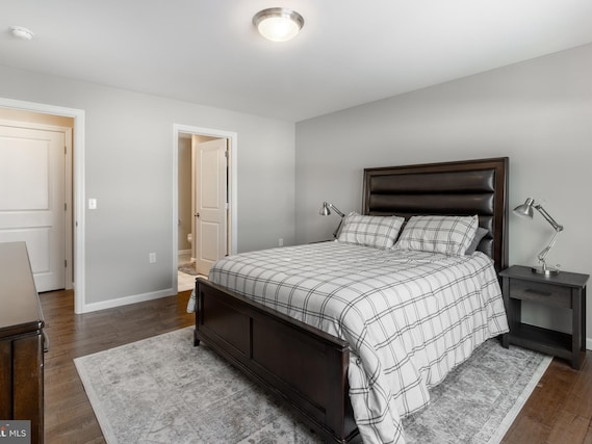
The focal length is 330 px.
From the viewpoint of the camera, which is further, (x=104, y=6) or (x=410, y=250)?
(x=410, y=250)

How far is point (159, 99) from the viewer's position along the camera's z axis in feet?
12.8

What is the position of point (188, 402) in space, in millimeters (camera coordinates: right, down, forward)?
(-645, 1087, 1956)

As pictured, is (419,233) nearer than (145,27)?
No

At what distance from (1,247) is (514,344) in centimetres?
378

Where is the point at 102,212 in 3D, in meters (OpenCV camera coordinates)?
(-2.13, -0.10, 3.57)

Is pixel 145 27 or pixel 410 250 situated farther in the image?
pixel 410 250

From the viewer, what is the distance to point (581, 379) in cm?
227

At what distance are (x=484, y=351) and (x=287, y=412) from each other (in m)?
1.74

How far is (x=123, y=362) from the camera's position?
2424 mm

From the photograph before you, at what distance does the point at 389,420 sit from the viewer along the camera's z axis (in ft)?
4.69

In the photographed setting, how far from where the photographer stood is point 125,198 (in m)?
3.71

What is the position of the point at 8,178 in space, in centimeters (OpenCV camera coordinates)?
(-337, -51, 379)

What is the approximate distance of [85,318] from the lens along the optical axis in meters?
3.30

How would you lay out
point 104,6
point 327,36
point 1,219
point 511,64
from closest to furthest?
point 104,6 < point 327,36 < point 511,64 < point 1,219

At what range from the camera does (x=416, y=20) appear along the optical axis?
7.47 ft

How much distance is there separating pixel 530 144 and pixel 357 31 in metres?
1.87

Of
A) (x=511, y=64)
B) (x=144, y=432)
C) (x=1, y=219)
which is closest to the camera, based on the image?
(x=144, y=432)

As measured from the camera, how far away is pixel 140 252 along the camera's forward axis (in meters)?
3.86

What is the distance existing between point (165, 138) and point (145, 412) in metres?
3.06

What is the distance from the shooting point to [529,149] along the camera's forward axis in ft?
9.75

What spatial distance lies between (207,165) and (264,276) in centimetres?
332

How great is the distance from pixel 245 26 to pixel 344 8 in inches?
28.0
